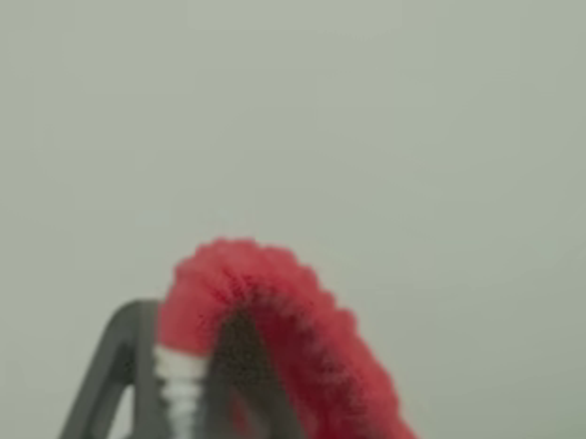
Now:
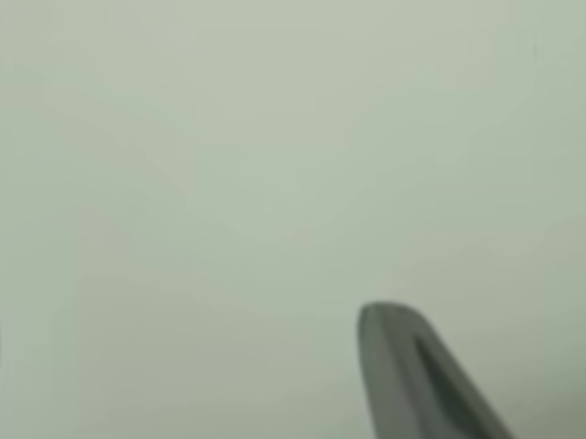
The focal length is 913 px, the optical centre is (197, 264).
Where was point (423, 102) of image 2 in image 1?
out of view
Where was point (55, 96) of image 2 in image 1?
[324, 126]
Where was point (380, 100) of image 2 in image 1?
out of view
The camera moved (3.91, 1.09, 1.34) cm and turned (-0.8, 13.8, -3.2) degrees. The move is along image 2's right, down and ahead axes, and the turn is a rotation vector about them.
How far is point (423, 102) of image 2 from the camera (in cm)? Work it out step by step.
In image 1: out of view, so can't triangulate
Depth by eye ≈ 82.5 cm
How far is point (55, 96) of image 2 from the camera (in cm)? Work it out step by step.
In image 1: (324, 126)
Lens distortion: small
Without the rotation = (324, 126) rotated by (0.8, -13.8, 3.2) degrees = (111, 115)
Shift in x = 111 - 55 = 56 px
Pixels from centre = 111 - 197 = -86 px
Depth = (focal length * move right - pixels from centre * move ahead) / shift = (913 * 3.91 - (-86) * 1.34) / 56 = (3569.83 - (-115.24)) / 56 = 3685.07 / 56 = 65.8 cm
